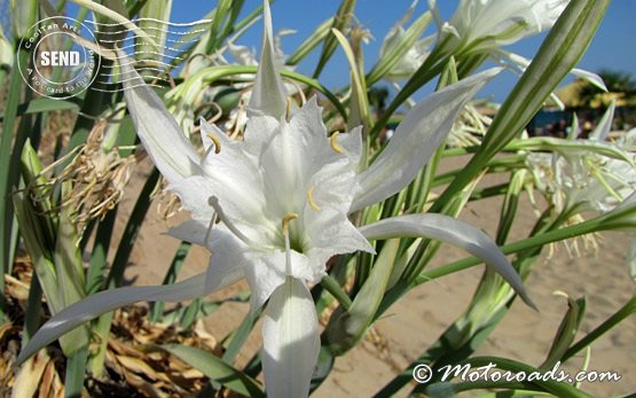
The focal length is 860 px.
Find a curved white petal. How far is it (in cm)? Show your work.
Location: (111, 303)
Edge pixels: (20, 353), (205, 278)
Size in pixels = √((205 − 20)² + (353 − 278)²) = 200 px
Physical size ≈ 5.5 cm
Distance from the camera = focal length × physical size / size in pixels = 860 × 5.5 / 200 = 23.6 cm
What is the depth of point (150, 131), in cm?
24.4
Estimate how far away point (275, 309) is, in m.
0.24
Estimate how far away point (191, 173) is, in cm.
24.9
